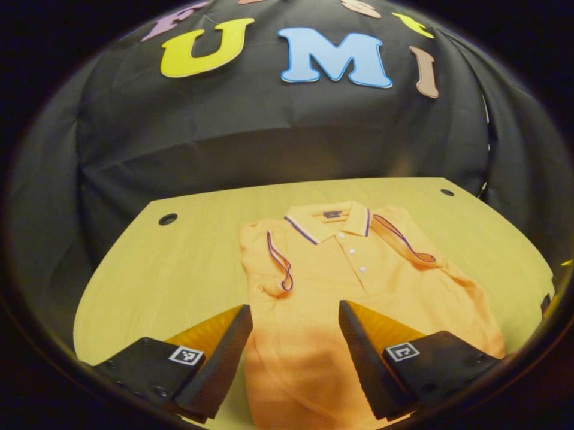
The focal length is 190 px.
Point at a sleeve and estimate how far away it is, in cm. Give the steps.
Position in the image: (267, 265)
Edges: (243, 265), (285, 255)
Apparent size = √((285 − 243)² + (265 − 255)²) = 43 px
Real size ≈ 6.6 cm
Depth = focal length × real size / apparent size = 190 × 6.6 / 43 = 29.2 cm
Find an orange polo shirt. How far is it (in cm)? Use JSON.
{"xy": [342, 252], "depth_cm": 29.6}
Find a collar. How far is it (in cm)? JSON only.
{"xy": [302, 217], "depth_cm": 38.2}
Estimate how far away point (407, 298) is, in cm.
20.2
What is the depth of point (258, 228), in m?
0.36
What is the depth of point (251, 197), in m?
0.50
